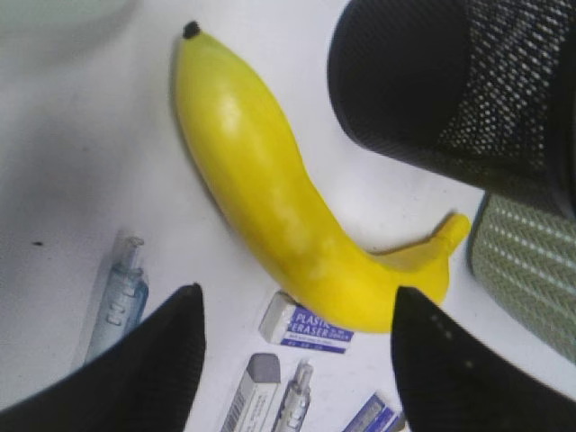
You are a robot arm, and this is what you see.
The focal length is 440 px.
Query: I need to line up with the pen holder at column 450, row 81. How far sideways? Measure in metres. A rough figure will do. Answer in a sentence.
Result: To line the gripper up with the pen holder at column 450, row 81, it needs to move 0.04 m right.
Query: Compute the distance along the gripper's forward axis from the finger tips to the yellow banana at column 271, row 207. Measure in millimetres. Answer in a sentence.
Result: Measured along the approach axis, the fingertips are short of the yellow banana at column 271, row 207 by 40 mm.
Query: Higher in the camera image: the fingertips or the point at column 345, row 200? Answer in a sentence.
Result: The point at column 345, row 200 is higher in the camera image.
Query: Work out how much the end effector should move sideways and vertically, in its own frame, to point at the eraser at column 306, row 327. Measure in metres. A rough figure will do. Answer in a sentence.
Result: The alignment correction needed for the eraser at column 306, row 327 in the gripper frame is 0.01 m right and 0.06 m down.
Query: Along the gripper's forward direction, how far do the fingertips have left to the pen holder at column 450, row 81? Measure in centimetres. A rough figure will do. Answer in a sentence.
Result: In the gripper's forward direction, the gap from the tips to the pen holder at column 450, row 81 measures 3 cm.
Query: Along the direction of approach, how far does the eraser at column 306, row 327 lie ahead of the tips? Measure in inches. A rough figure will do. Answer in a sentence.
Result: The approach-axis offset between the TCP and the eraser at column 306, row 327 is 3 in.
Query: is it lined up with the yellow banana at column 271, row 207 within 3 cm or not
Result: Yep.
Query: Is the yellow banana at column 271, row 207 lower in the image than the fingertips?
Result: Nope.
